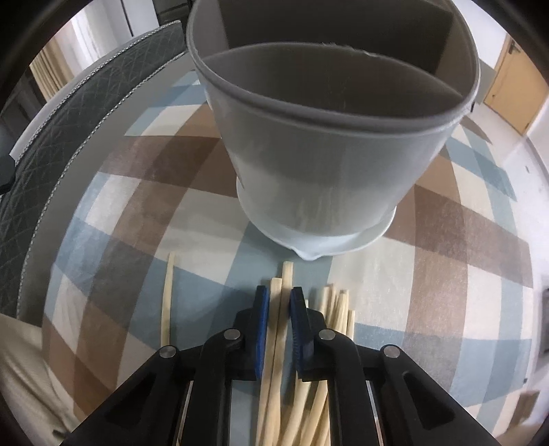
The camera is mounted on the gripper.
[request] Where along the depth axis is the surface at (127, 227), counting from the camera in centimeters? Roughly is fine. Reply in plain English.
[reply] The distance from the camera to the surface at (127, 227) is 15 centimetres.
[request] How much more depth does the surface at (410, 262) have than the surface at (371, 359) in centimeters? Roughly is fine. Reply in plain English.
[reply] The difference in camera distance, the surface at (410, 262) minus the surface at (371, 359), is 7 centimetres.
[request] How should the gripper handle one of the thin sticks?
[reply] Close the jaws gently around a single stick and lift it slowly, since it is thin and could snap or slip.
[request] Which of the surface at (267, 349) and the surface at (230, 242) is at the front, depth-wise? Reply in plain English.
[reply] Checking the surface at (267, 349) against the surface at (230, 242), the one with less depth is the surface at (267, 349).
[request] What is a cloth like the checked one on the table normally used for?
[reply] It is normally used to cover and protect a table and make it look nice.
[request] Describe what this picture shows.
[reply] A black two-fingered gripper reaches toward several thin, pale wooden sticks on a table with a brown, blue and white checked cloth, with a whitish-grey container standing behind them.
[request] Does the holder seen at (326, 144) lie farther from the camera than the surface at (320, 240)?
[reply] no
